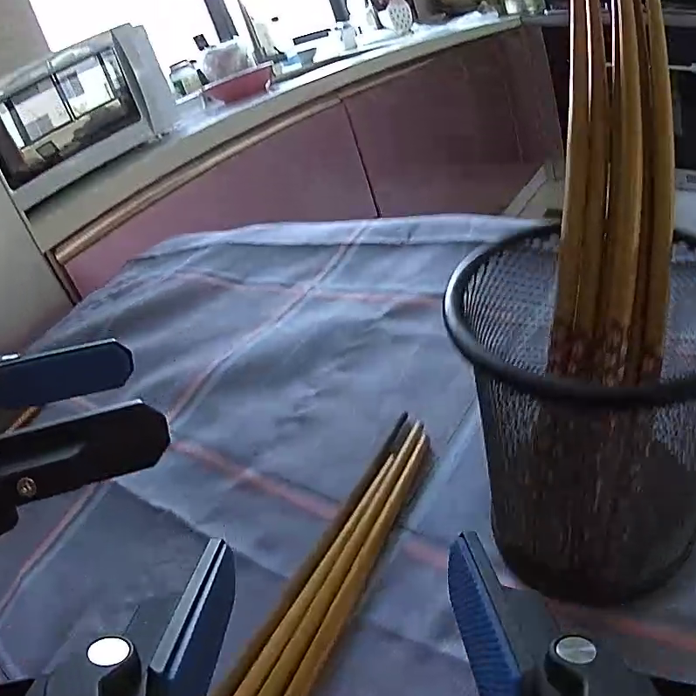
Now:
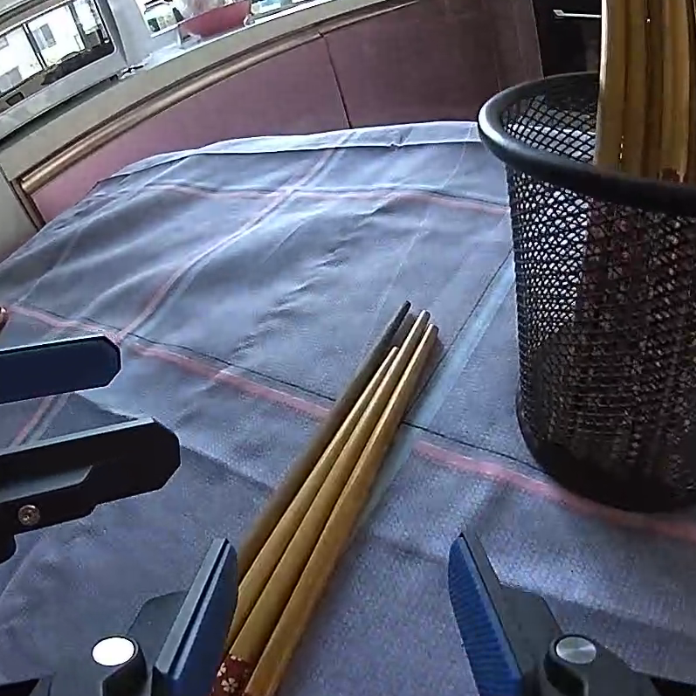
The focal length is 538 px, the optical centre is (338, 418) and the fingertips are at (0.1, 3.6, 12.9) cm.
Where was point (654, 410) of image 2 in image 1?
[590, 531]
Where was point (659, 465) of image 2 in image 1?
[604, 569]
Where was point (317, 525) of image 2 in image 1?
[321, 610]
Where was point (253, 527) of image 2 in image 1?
[269, 613]
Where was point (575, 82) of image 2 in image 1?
[536, 235]
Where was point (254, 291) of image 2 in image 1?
[273, 393]
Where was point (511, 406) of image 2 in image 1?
[487, 512]
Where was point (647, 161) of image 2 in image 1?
[597, 320]
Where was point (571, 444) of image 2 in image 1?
[531, 549]
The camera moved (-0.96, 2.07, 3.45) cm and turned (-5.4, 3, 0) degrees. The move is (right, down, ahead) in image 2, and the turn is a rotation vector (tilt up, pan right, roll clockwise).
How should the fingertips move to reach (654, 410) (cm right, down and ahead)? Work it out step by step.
Same point in image 1: (590, 531)
Lens distortion: too large to triangulate
Estimated depth ≈ 11.0 cm
Right of the camera ≈ 7.4 cm
Down from the camera ≈ -0.2 cm
From the fingertips = (right, down, depth) - fingertips = (7.4, -0.2, 11.0) - (0.1, 3.6, 12.9) = (7.3, -3.8, -1.9) cm
Would closing now pinch that exact spot? no
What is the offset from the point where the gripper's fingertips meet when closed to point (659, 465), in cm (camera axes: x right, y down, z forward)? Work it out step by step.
Same point in image 1: (604, 569)
Lens distortion: too large to triangulate
Estimated depth ≈ 12.0 cm
Right of the camera ≈ 8.2 cm
Down from the camera ≈ 1.2 cm
From the fingertips = (right, down, depth) - fingertips = (8.2, 1.2, 12.0) - (0.1, 3.6, 12.9) = (8.1, -2.4, -0.9) cm
Would closing now pinch that exact spot? no
